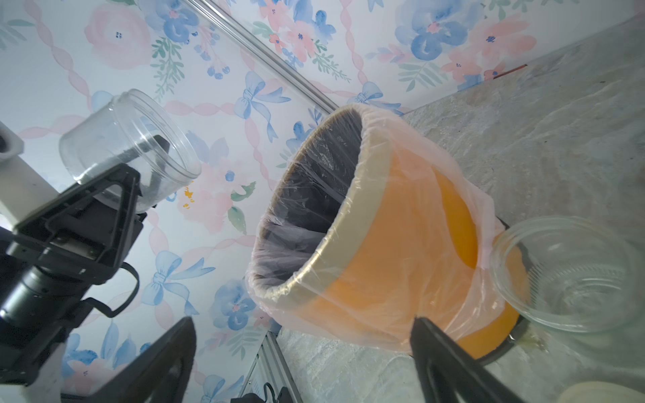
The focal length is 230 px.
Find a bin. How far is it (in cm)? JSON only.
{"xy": [401, 244], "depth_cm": 17.8}
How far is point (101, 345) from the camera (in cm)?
57.7
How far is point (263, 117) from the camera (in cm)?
71.9
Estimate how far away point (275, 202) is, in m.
0.353
